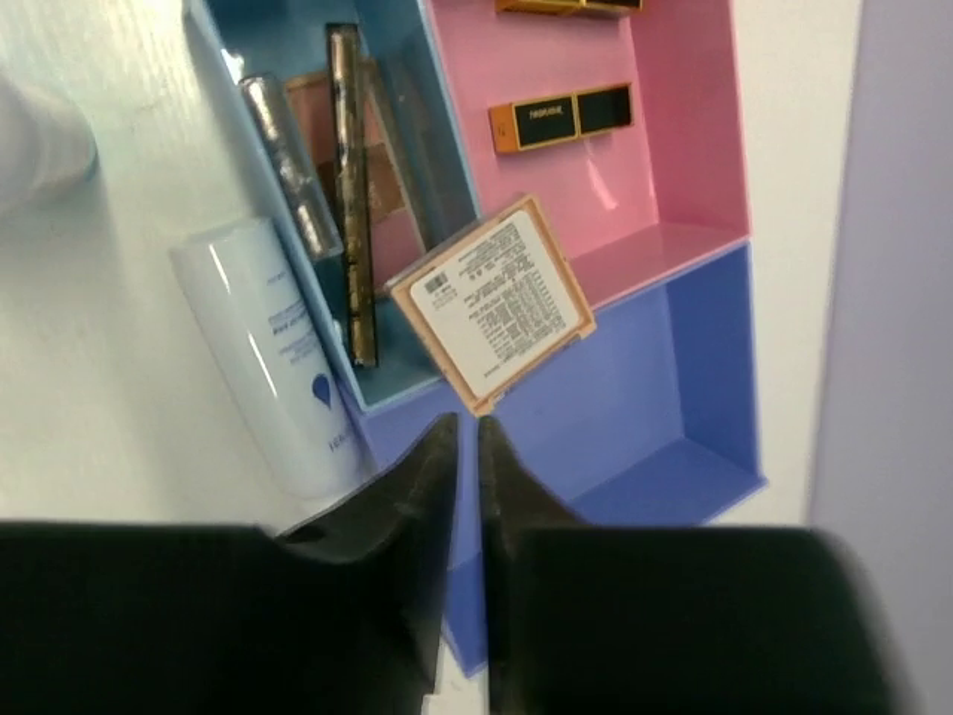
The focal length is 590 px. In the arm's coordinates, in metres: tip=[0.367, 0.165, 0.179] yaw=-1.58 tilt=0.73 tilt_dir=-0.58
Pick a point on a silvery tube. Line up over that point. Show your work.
Silvery tube: at (283, 142)
Where the gripper would land: (368, 339)
Error right in the image ≈ -0.028 m
Error up in the image ≈ 0.074 m
Image right, in the arm's axes = (cos(yaw), sin(yaw)) = (cos(-1.58), sin(-1.58)) = (-0.009, -1.000)
Image up, in the arm's axes = (-sin(yaw), cos(yaw)) = (1.000, -0.009)
Move = error right * image right + error up * image up = -0.028 * (-0.009, -1.000) + 0.074 * (1.000, -0.009) = (0.074, 0.027) m
Goal = tip + move = (0.367, 0.165) + (0.074, 0.027) = (0.441, 0.192) m
Distance to move = sqrt(0.074^2 + 0.027^2) = 0.079 m
Already lined up (within 0.02 m)? 0.079 >= 0.02, so no
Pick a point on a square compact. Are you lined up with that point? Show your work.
Square compact: at (492, 303)
Where the gripper would land: (368, 339)
Error right in the image ≈ 0.047 m
Error up in the image ≈ 0.013 m
Image right, in the arm's axes = (cos(yaw), sin(yaw)) = (cos(-1.58), sin(-1.58)) = (-0.009, -1.000)
Image up, in the arm's axes = (-sin(yaw), cos(yaw)) = (1.000, -0.009)
Move = error right * image right + error up * image up = 0.047 * (-0.009, -1.000) + 0.013 * (1.000, -0.009) = (0.013, -0.047) m
Goal = tip + move = (0.367, 0.165) + (0.013, -0.047) = (0.380, 0.118) m
Distance to move = sqrt(0.013^2 + (-0.047)^2) = 0.049 m
Lined up (within 0.02 m)? 0.049 >= 0.02, so no
